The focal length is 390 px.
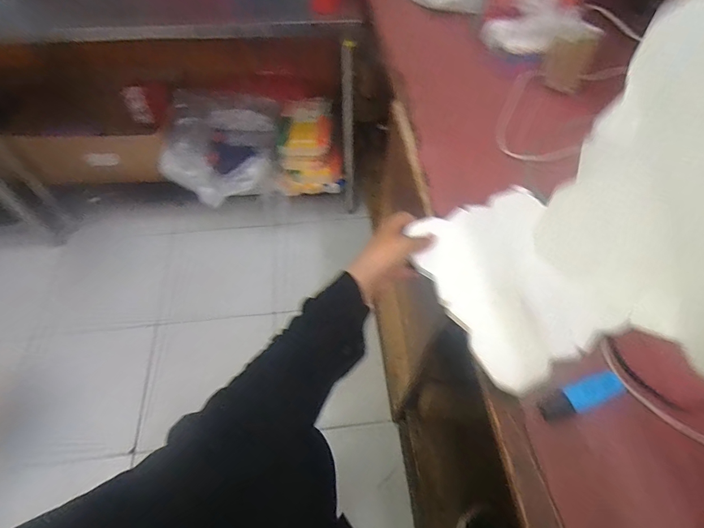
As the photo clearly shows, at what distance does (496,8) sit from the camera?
2.538 feet

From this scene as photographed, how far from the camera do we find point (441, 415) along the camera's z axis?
0.921m

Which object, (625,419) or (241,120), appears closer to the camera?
(625,419)

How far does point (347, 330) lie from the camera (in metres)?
0.465

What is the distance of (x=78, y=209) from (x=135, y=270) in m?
0.291

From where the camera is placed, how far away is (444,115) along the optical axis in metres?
0.728

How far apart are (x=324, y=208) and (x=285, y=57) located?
0.610 metres

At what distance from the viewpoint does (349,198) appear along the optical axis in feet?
4.888

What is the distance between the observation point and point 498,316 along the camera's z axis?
0.488 m

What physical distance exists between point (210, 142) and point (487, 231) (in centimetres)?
110.2

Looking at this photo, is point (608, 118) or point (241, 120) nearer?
point (608, 118)

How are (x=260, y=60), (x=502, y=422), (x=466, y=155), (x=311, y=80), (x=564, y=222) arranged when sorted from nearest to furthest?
1. (x=564, y=222)
2. (x=502, y=422)
3. (x=466, y=155)
4. (x=260, y=60)
5. (x=311, y=80)

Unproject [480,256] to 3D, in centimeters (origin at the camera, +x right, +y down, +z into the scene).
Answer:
(17.6, -1.0, 53.3)

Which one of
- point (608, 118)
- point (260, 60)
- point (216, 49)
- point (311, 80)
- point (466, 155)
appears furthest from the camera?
point (311, 80)

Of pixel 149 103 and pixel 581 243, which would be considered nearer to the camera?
pixel 581 243

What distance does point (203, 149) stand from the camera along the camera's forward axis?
1.332m

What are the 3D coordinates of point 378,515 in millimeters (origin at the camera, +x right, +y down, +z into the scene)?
(69, 655, 1022)

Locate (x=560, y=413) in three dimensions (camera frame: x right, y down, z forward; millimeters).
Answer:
(232, 167, 433)

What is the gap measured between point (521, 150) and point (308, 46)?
1163 millimetres

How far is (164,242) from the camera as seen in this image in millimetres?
1556

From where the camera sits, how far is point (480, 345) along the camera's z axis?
0.464 m

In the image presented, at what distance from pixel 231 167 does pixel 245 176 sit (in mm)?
126

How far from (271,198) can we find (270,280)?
331mm
